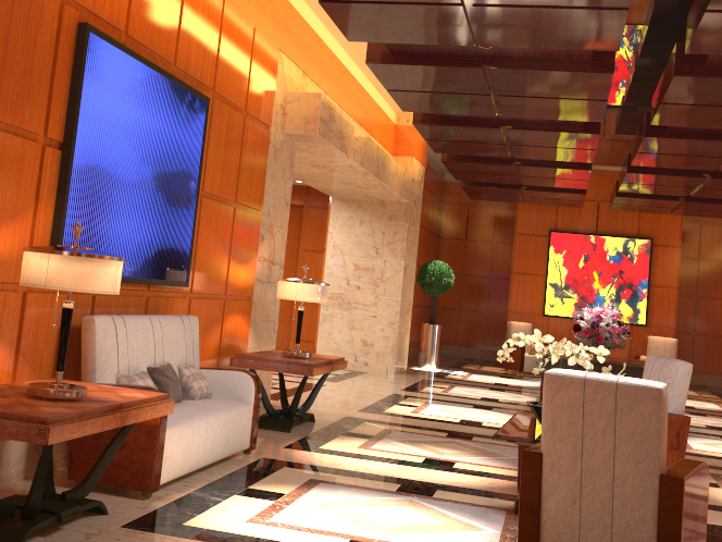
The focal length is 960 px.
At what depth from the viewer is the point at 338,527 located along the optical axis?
5127mm

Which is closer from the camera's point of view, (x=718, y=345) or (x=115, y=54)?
(x=115, y=54)

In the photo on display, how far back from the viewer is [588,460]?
448cm

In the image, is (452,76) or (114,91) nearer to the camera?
(114,91)

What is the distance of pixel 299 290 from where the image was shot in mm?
8255

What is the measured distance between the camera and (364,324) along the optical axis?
51.2 feet

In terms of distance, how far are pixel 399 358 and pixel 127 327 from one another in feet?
34.0

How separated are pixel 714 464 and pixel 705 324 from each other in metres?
12.8

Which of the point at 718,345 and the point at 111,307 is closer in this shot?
the point at 111,307

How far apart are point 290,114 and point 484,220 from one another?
13.1 metres

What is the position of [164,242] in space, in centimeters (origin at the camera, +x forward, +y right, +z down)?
(673, -138, -20)

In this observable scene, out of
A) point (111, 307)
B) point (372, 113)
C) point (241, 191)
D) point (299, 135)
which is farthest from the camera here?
point (372, 113)

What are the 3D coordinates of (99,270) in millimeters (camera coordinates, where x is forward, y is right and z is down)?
(4262, -1165, -2)

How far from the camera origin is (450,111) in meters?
10.5

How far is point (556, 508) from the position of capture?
4577 millimetres

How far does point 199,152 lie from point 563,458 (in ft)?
12.6

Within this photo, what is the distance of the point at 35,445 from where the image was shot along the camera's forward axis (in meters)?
5.48

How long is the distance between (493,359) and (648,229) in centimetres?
477

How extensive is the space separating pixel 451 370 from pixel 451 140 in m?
6.25

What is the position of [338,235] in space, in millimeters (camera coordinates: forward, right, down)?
(15743, -366, -581)

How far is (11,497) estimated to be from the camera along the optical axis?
14.8 feet

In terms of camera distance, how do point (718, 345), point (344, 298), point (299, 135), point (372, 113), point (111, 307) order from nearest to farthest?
point (111, 307)
point (299, 135)
point (372, 113)
point (344, 298)
point (718, 345)

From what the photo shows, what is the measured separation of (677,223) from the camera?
1924cm
